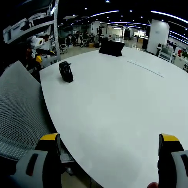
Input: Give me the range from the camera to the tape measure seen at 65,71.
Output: Its depth is about 361 millimeters.
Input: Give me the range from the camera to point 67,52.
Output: Its depth is about 3880 millimeters.
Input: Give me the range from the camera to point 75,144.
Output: Its depth is about 178 millimeters.
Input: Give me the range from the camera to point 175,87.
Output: Its depth is about 304 millimeters.
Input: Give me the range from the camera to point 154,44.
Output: Its depth is about 3398 millimeters.
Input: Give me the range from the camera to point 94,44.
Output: Its depth is about 4175 millimeters.
